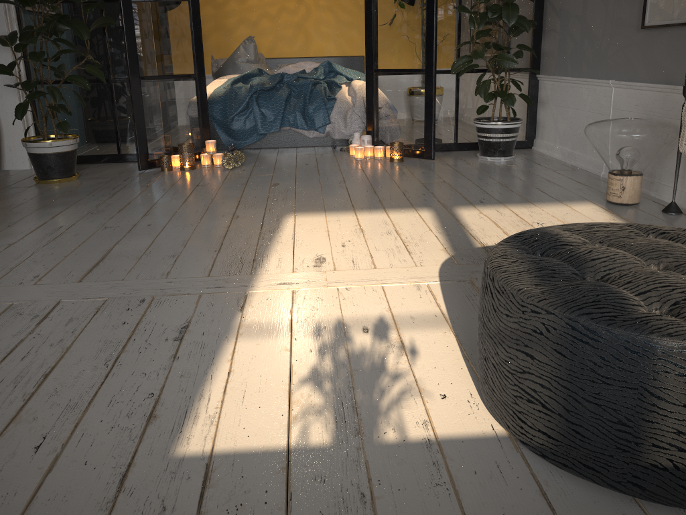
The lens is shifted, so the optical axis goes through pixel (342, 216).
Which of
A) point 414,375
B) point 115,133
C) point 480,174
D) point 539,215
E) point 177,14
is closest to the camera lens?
point 414,375

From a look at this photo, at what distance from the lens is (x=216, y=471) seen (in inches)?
46.0

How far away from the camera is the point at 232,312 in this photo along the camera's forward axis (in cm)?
189

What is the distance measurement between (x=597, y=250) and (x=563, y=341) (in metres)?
0.34

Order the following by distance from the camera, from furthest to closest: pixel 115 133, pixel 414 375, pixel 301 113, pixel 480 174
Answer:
pixel 301 113 > pixel 115 133 > pixel 480 174 > pixel 414 375

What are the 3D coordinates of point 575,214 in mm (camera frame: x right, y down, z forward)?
(1148, -13, 2924)

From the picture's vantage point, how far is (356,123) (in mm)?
5096

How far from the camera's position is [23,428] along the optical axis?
132 cm

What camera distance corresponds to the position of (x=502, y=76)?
14.5 ft

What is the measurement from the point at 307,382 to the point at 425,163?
3.06 metres

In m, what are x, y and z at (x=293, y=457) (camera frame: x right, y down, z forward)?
(-0.10, 0.49, 1.20)

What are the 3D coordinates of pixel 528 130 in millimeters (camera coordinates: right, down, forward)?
(1523, -711, 4874)

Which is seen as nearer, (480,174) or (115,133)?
(480,174)

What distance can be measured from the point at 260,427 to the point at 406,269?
3.43 feet

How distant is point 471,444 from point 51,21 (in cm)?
391

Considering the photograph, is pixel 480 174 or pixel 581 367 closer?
pixel 581 367

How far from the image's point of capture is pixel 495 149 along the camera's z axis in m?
4.38

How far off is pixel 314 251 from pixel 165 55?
2547 mm

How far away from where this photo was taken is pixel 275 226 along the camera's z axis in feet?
9.30

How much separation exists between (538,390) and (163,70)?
3.87m

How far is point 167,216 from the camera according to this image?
121 inches

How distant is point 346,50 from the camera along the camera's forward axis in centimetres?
718
